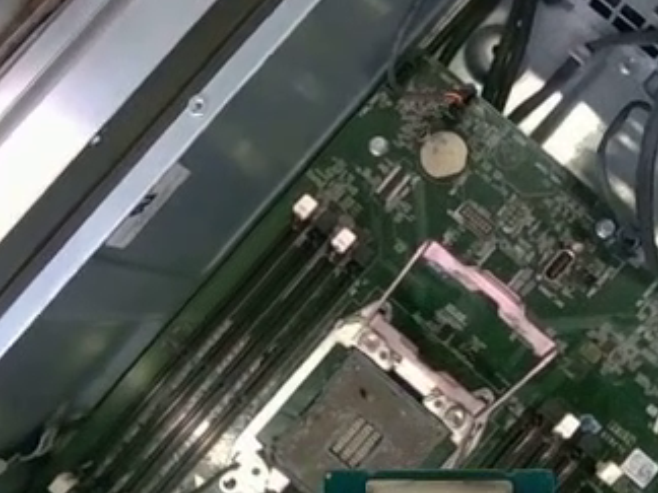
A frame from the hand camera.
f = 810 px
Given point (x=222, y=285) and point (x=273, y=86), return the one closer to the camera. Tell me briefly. Point (x=273, y=86) is closer to the camera.
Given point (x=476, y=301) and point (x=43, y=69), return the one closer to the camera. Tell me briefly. Point (x=476, y=301) is closer to the camera.
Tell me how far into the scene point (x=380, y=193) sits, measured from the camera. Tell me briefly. About 337 millimeters.
